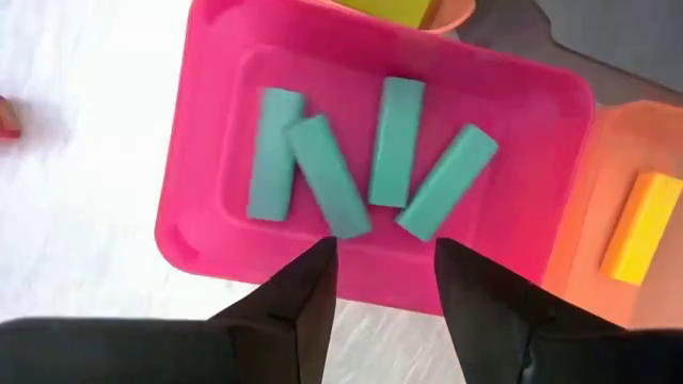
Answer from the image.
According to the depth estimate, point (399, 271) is 21.5 centimeters from the camera.
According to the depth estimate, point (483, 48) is 15.2 centimeters from the camera.
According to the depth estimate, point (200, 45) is 14.9 centimeters from the camera.
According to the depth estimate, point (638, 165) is 23.8 centimeters from the camera.
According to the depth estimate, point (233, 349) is 3.9 centimeters from the camera.
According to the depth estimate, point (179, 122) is 14.6 centimeters from the camera.
